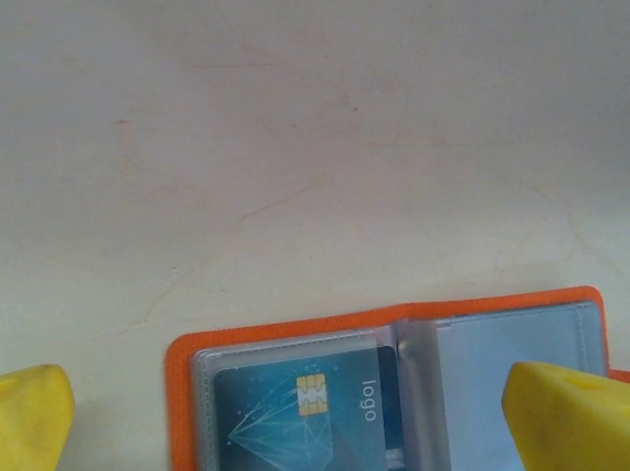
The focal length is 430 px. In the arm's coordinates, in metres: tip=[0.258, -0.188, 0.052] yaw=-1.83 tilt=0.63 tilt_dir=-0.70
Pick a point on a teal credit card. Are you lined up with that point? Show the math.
Teal credit card: pixel (313, 423)
Where the gripper would land if lowered straight down: (256, 362)
Offset right in the picture ≈ 0.017 m
Offset up in the picture ≈ -0.017 m
Picture right, in the arm's axes = (cos(yaw), sin(yaw)) = (cos(-1.83), sin(-1.83)) = (-0.256, -0.967)
Picture up, in the arm's axes = (-sin(yaw), cos(yaw)) = (0.967, -0.256)
Move = offset right × picture right + offset up × picture up = 0.017 × (-0.256, -0.967) + (-0.017) × (0.967, -0.256) = (-0.021, -0.012) m
Target = tip + move = (0.258, -0.188) + (-0.021, -0.012) = (0.237, -0.200) m
Length of the move = √((-0.021)² + (-0.012)²) = 0.024 m
Lined up (within 0.02 m)? 0.024 ≥ 0.02, so no
